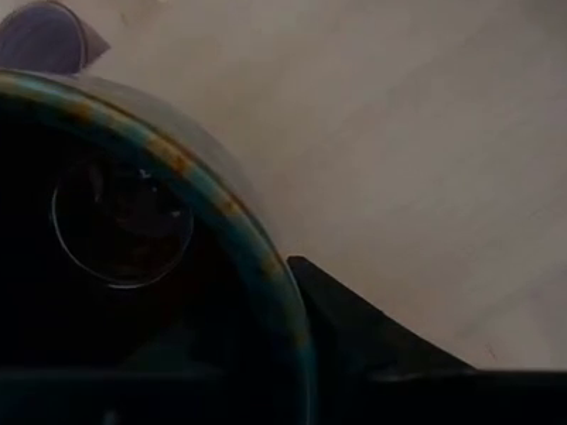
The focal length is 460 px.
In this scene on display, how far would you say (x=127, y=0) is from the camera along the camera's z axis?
0.386 m

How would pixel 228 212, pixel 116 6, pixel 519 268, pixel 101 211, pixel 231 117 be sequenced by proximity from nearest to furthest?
pixel 228 212 → pixel 101 211 → pixel 519 268 → pixel 231 117 → pixel 116 6

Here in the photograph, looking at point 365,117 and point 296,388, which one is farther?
point 365,117

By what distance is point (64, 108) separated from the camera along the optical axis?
0.220 feet

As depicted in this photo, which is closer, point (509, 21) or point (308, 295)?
point (308, 295)

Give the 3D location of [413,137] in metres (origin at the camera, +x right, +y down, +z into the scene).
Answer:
(0.052, -0.030, 0.191)

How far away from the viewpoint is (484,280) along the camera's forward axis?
0.181 metres

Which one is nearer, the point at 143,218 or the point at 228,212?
the point at 228,212

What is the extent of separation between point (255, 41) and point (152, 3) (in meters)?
0.226

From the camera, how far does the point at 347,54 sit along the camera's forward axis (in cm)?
20.0

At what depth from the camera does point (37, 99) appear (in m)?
0.067

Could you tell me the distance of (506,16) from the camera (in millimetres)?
189

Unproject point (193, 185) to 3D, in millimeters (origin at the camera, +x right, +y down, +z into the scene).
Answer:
(-14, -4, 71)

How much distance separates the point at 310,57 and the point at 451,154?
7.2cm

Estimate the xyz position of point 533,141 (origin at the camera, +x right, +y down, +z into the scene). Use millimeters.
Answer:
(94, -27, 183)

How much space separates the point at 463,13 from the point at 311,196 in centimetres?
9.6

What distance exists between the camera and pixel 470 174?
186mm

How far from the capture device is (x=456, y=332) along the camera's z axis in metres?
0.180

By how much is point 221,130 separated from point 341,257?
7.7cm

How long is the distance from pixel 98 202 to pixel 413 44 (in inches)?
5.57

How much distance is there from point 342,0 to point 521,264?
0.426 ft

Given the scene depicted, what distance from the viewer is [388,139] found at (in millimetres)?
193

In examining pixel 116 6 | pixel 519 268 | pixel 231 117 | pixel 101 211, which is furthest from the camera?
pixel 116 6
